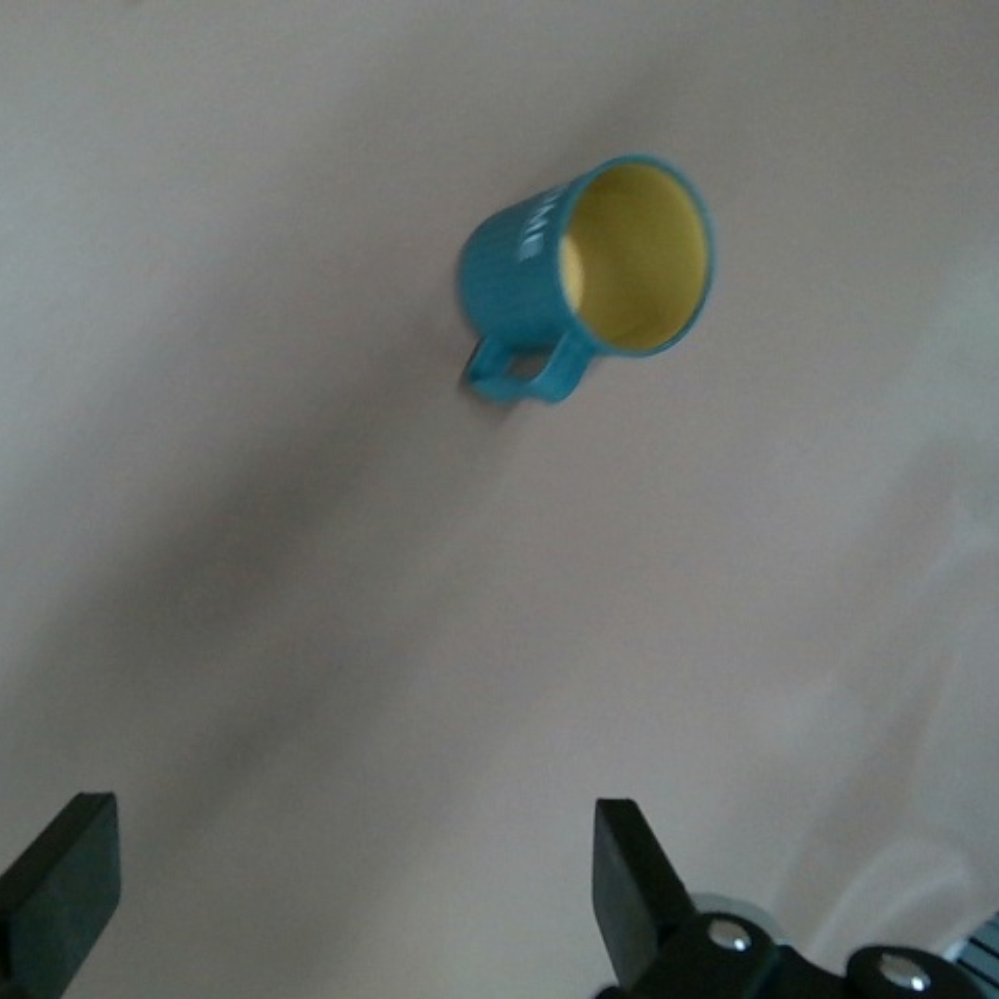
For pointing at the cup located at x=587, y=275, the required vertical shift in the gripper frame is up.
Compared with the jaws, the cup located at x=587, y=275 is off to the right.
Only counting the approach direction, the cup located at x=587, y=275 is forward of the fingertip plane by 24.4 centimetres.
